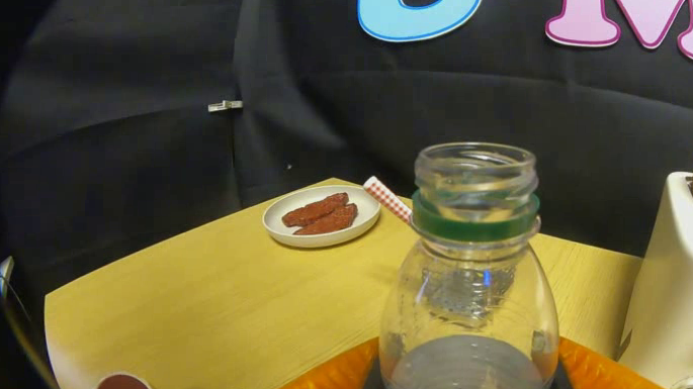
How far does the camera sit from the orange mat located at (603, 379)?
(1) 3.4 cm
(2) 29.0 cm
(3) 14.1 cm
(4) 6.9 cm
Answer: (4) 6.9 cm
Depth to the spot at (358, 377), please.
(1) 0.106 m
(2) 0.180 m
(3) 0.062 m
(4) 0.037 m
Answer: (1) 0.106 m
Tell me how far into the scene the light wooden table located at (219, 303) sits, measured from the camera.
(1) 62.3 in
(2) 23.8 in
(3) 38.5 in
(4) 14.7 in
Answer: (4) 14.7 in
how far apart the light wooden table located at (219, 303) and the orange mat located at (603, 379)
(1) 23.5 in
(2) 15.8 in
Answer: (2) 15.8 in
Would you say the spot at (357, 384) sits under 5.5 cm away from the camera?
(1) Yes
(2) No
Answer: (2) No
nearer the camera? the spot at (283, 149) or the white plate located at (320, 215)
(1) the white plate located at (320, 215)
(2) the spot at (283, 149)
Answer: (1) the white plate located at (320, 215)
